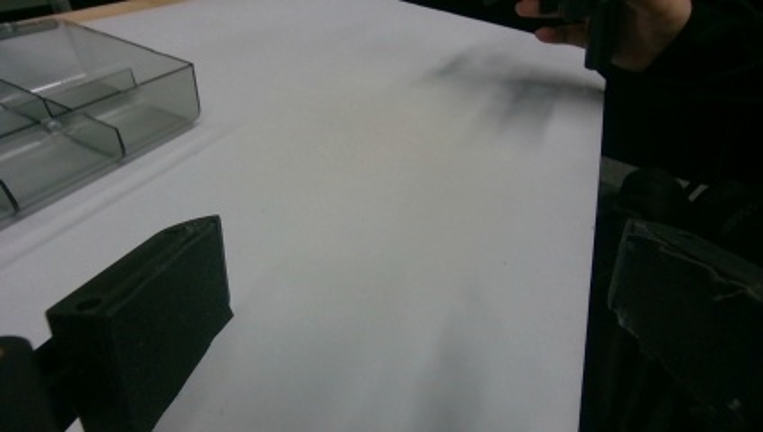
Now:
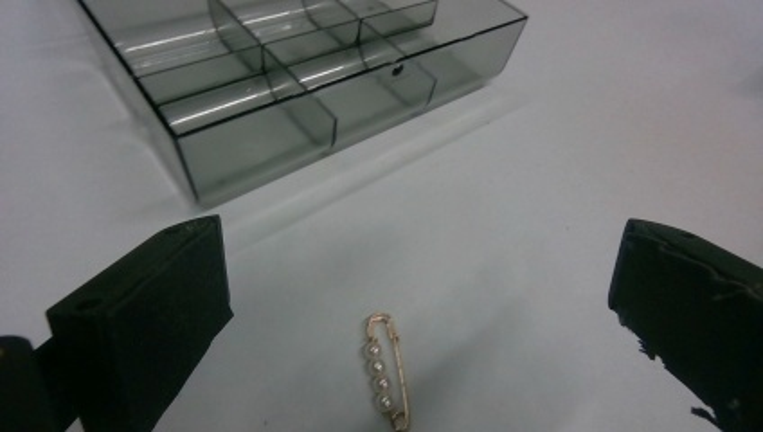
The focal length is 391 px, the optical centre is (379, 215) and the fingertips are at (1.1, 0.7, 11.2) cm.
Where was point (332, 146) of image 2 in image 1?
[19, 210]
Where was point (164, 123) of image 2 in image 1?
out of view
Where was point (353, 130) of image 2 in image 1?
[51, 190]
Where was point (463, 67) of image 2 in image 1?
[166, 114]
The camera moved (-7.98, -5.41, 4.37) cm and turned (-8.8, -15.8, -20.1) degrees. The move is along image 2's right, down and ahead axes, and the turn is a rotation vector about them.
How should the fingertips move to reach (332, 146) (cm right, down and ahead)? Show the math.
Match in image 1: (19, 210)
Lens distortion: small
With the camera's turn undone = (19, 210) rotated by (8.8, 15.8, 20.1) degrees = (200, 67)
Parallax in x = 200 − 332 = -132 px
Pixels from centre = 200 − 379 = -179 px
Depth = (focal length × move right − pixels from centre × move ahead) / parallax = (391 × (-7.98) − (-179) × 4.37) / (-132) = (-3120.18 − (-782.23)) / (-132) = -2337.95 / (-132) = 17.7 cm
Right of the camera = (x − centre x) × depth / focal length = (332 − 379) × 17.7 / 391 = -2.1 cm
Down from the camera = (y − centre y) × depth / focal length = (146 − 215) × 17.7 / 391 = -3.1 cm
From the fingertips = (right, down, depth) − fingertips = (-2.1, -3.1, 17.7) − (1.1, 0.7, 11.2) = (-3.2, -3.8, 6.5) cm
Between the fingers? no
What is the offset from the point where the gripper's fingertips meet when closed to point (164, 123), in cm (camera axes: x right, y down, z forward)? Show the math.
Match in image 1: out of view, so can't triangulate
Depth ≈ 11.9 cm
Right of the camera = (x − centre x) × depth / focal length = (164 − 379) × 11.9 / 391 = -6.5 cm
Down from the camera = (y − centre y) × depth / focal length = (123 − 215) × 11.9 / 391 = -2.8 cm
From the fingertips = (right, down, depth) − fingertips = (-6.5, -2.8, 11.9) − (1.1, 0.7, 11.2) = (-7.6, -3.5, 0.7) cm
Between the fingers? no
